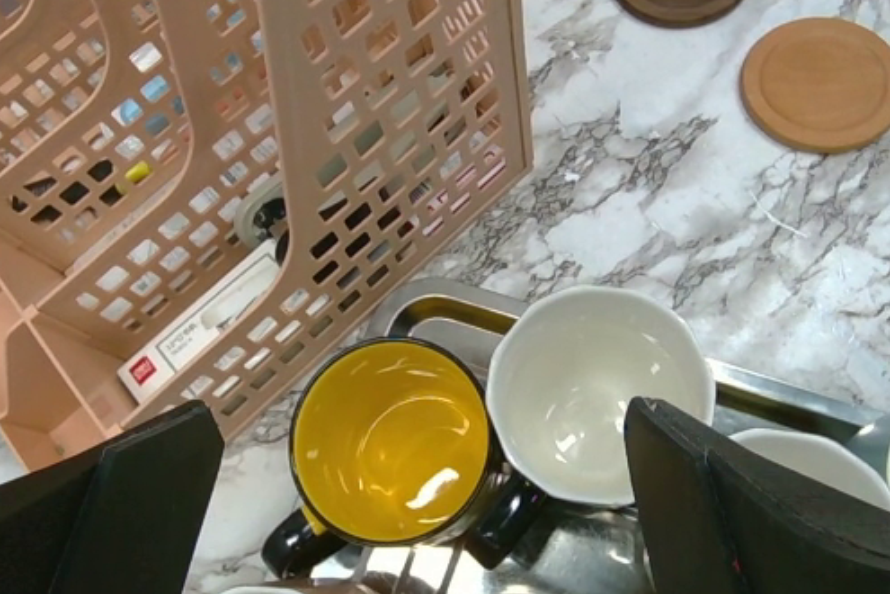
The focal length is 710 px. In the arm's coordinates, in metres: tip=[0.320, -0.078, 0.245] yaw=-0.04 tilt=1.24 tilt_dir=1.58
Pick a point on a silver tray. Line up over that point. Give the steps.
Silver tray: pixel (578, 560)
Where the gripper would land: (487, 497)
Gap right in the picture ≈ 0.035 m
Gap up in the picture ≈ -0.021 m
Picture right, in the arm's axes = (cos(yaw), sin(yaw)) = (cos(-0.04), sin(-0.04)) = (0.999, -0.040)
Picture up, in the arm's axes = (-sin(yaw), cos(yaw)) = (0.040, 0.999)
Move = gap right * picture right + gap up * picture up = 0.035 * (0.999, -0.040) + (-0.021) * (0.040, 0.999) = (0.034, -0.022) m
Target = tip + move = (0.320, -0.078) + (0.034, -0.022) = (0.354, -0.100) m
Length of the move = sqrt(0.034^2 + (-0.022)^2) = 0.040 m
Lined up before moving (within 0.02 m)? 0.040 >= 0.02, so no
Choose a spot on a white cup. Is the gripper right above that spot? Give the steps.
White cup: pixel (817, 458)
Where the gripper would land: (487, 497)
Gap right in the picture ≈ 0.118 m
Gap up in the picture ≈ 0.007 m
Picture right, in the arm's axes = (cos(yaw), sin(yaw)) = (cos(-0.04), sin(-0.04)) = (0.999, -0.040)
Picture up, in the arm's axes = (-sin(yaw), cos(yaw)) = (0.040, 0.999)
Move = gap right * picture right + gap up * picture up = 0.118 * (0.999, -0.040) + 0.007 * (0.040, 0.999) = (0.118, 0.002) m
Target = tip + move = (0.320, -0.078) + (0.118, 0.002) = (0.438, -0.076) m
Length of the move = sqrt(0.118^2 + 0.002^2) = 0.118 m
Lined up (within 0.02 m)? 0.118 >= 0.02, so no
